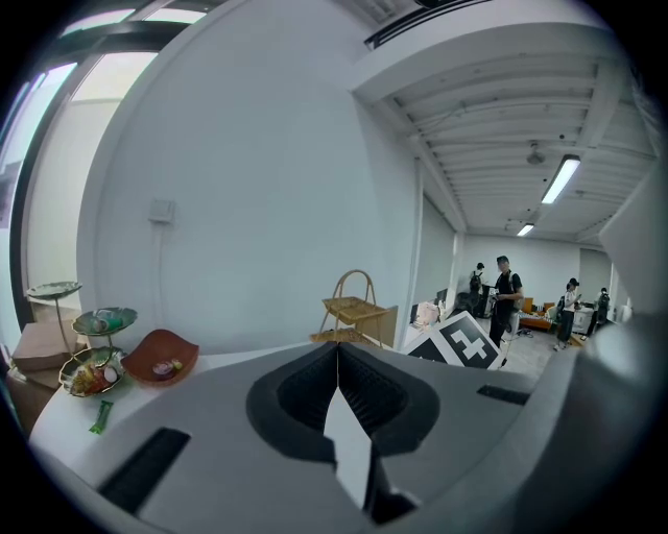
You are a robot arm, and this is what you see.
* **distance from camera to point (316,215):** 78.5 cm
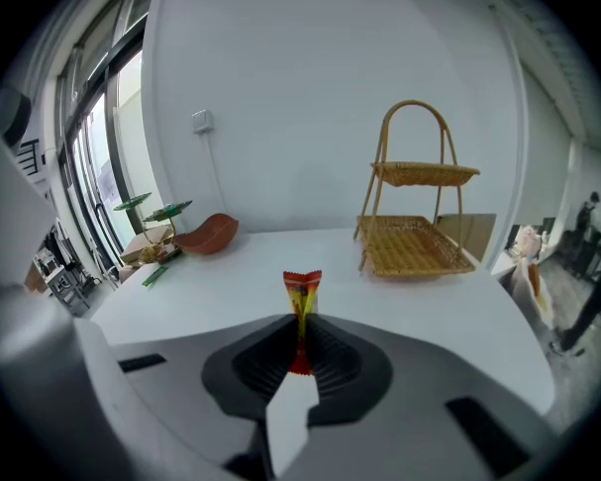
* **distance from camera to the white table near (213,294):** 32.0 cm
